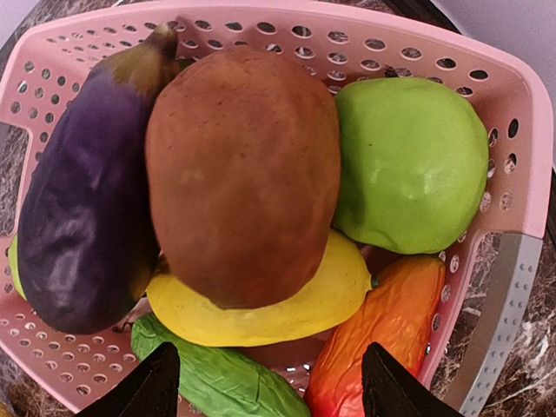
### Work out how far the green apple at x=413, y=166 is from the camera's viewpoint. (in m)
0.093 meters

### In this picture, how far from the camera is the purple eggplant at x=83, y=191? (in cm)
8.9 centimeters

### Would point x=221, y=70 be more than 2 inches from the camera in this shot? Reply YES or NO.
YES

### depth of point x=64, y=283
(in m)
0.092 meters

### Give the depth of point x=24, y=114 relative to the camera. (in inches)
5.8 inches

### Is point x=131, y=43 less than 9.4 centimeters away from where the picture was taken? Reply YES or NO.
NO

